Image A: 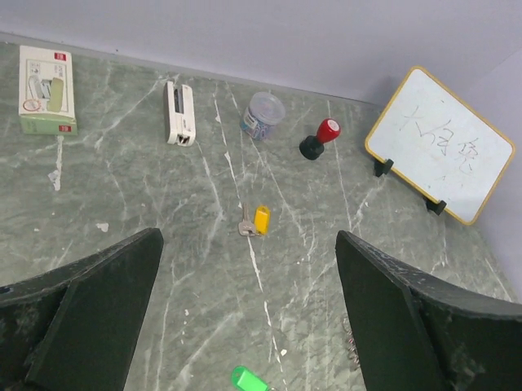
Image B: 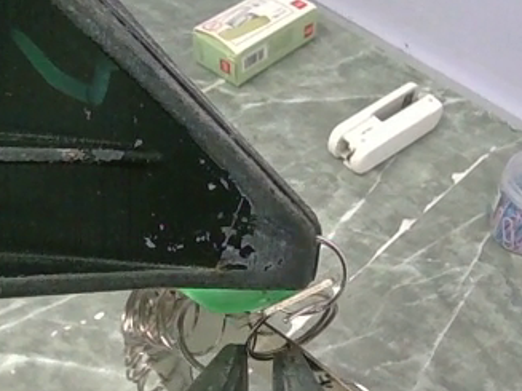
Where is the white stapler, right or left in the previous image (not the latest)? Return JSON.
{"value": "left"}
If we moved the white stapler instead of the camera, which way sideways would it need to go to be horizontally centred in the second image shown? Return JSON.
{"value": "left"}
